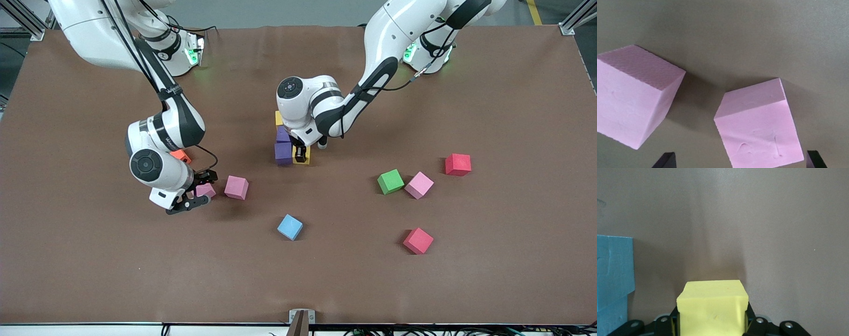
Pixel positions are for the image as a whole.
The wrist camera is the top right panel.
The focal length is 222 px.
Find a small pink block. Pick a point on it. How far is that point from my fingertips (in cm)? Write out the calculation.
Where the fingertips would meet: at (741, 155), depth ≈ 16.4 cm
Small pink block: at (758, 134), depth ≈ 18.4 cm
Ahead = object depth − fingertip depth = 18.4 − 16.4 = 2.0 cm
Right of the fingertips ≈ 1.3 cm
Down from the fingertips ≈ -1.0 cm
Straight-line distance = √(ahead² + right² + down²) = √(2.0² + 1.3² + (-1.0)²) = 2.6 cm
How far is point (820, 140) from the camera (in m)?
0.25
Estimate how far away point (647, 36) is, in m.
0.22
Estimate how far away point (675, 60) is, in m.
0.23
